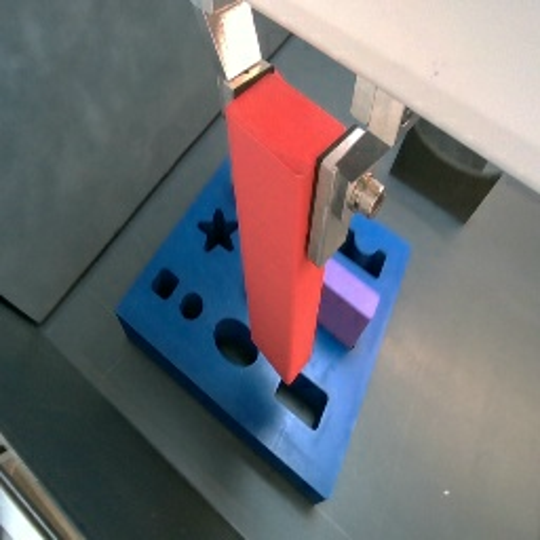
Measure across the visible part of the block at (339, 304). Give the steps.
Actual span ≈ 5.1 cm
Edge pixels: (323, 326), (359, 279)
Span in the image = sqrt((359 - 323)^2 + (326 - 279)^2) = 59 px
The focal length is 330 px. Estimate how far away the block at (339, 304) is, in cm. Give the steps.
Depth = focal length * actual span / span in the image = 330 * 5.1 / 59 = 28.5 cm
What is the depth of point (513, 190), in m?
0.505
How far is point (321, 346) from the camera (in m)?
0.317
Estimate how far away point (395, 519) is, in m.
0.309
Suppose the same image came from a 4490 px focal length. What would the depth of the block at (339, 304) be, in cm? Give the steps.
Depth = focal length * actual span / span in the image = 4490 * 5.1 / 59 = 388.1 cm
